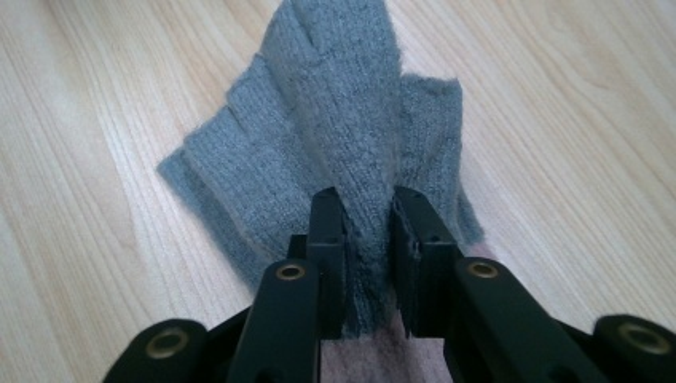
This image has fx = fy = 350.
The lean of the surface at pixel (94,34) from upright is 90°.
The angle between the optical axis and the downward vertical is 13°.
